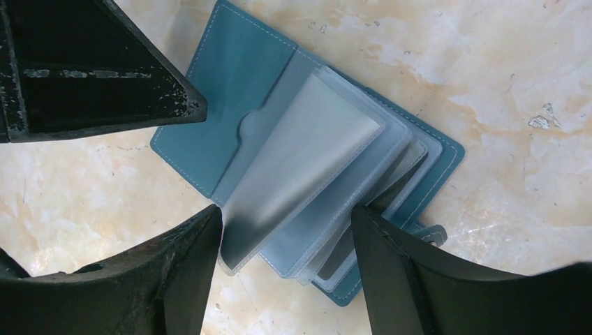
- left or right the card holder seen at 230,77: Left.
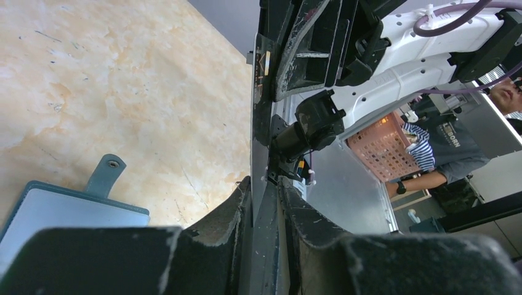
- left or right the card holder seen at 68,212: Left.
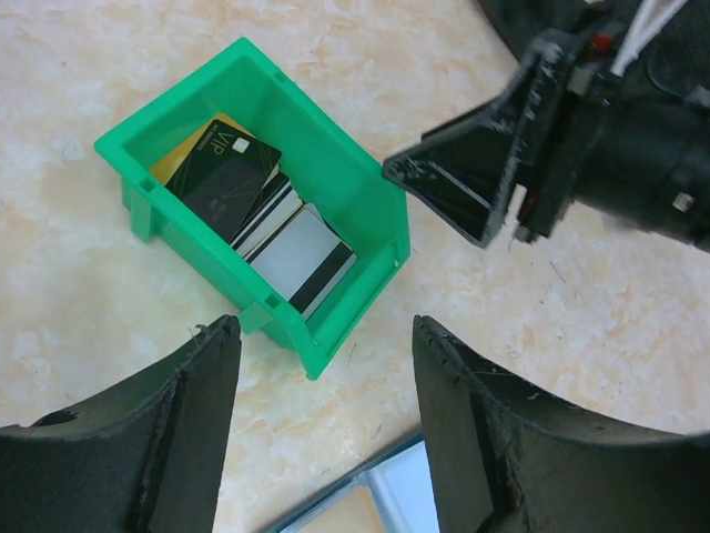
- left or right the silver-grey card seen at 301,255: Left.
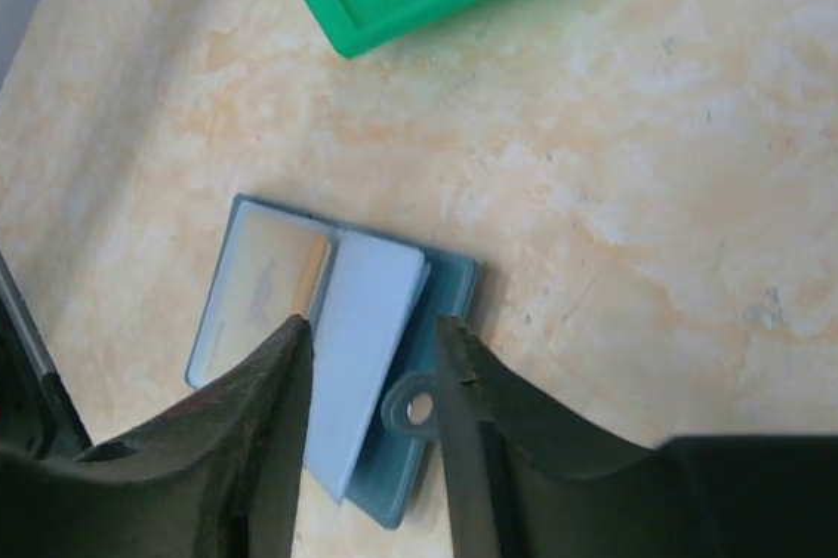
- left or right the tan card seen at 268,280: Left.
